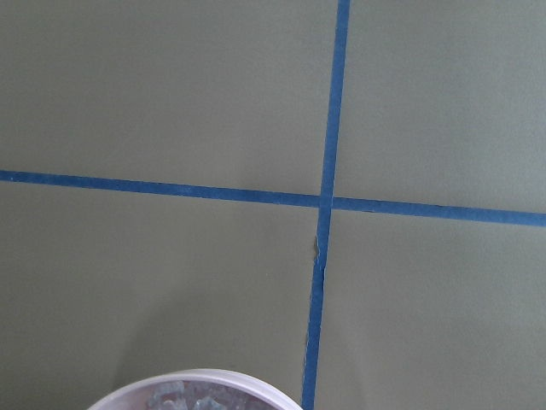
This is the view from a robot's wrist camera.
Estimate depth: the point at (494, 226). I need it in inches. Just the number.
12.1

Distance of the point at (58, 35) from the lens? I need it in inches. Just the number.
14.7

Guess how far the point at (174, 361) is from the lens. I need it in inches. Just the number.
12.9

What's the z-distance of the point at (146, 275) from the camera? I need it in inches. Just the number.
13.3

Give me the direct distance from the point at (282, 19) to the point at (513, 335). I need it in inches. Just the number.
12.5

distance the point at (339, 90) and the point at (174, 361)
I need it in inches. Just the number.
10.4

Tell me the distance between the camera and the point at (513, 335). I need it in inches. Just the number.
11.7

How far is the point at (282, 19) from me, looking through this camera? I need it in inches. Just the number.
13.7

